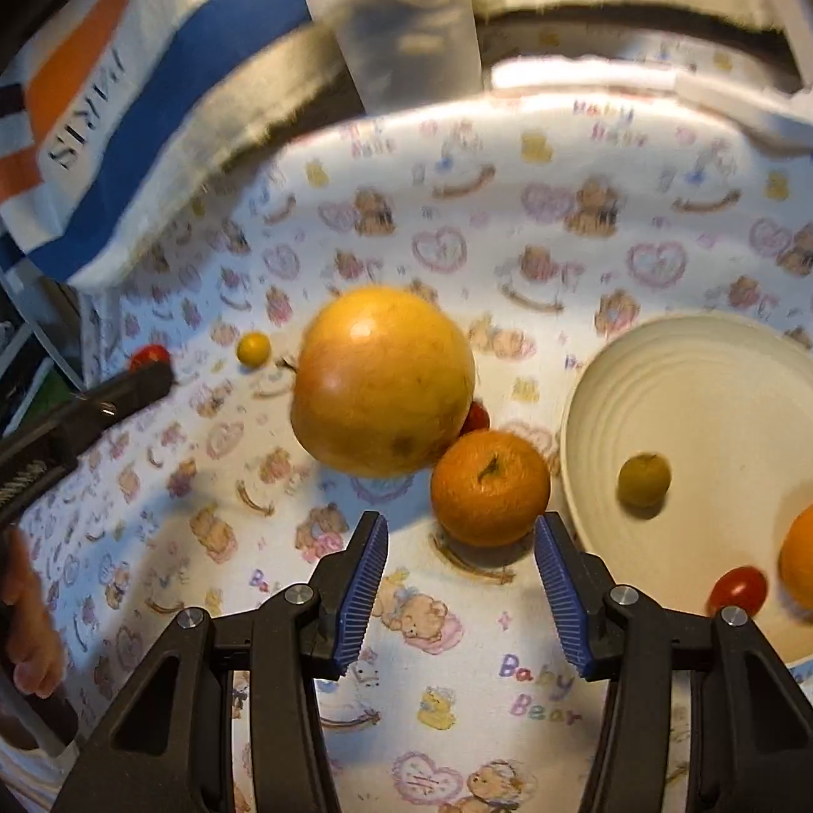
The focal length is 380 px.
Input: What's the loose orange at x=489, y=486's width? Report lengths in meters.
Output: 0.048m.
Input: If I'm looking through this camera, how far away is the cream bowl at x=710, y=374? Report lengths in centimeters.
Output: 18.7cm.
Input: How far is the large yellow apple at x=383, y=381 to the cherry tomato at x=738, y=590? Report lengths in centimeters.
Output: 15.8cm.
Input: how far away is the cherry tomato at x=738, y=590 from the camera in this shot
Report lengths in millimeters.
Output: 109mm.
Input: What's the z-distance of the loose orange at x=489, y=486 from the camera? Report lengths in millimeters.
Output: 142mm.
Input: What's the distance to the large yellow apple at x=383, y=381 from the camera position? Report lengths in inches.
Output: 5.2in.
